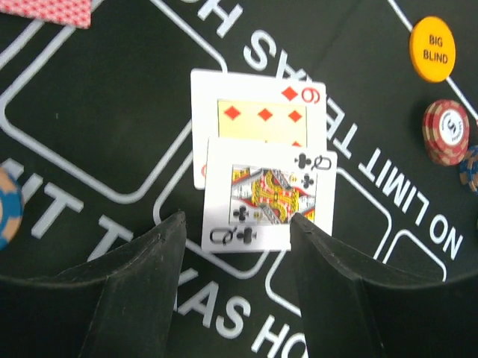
<question>Before grasping the red-backed playing card, should you move the gripper right? Return a boolean.</question>
<answer>False</answer>
<question>Before grasping the yellow disc, should you move the gripper right? Return a boolean.</question>
<answer>True</answer>
<question>how far do I still have to push forward to be even with the red-backed playing card</question>
<answer>61 mm.</answer>
<question>Distance the end effector must still advance to draw even with the yellow disc?</question>
<answer>144 mm.</answer>
